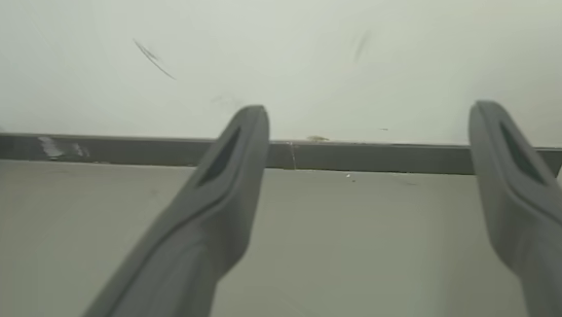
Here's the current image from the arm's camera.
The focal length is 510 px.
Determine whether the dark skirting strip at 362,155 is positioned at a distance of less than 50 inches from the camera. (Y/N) Y
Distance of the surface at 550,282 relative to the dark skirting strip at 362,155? approx. 24.3 inches
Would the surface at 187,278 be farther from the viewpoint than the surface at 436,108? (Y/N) N
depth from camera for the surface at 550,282 approx. 2.8 inches
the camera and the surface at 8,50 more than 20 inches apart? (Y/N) Y
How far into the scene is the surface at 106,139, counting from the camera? approx. 30.5 inches
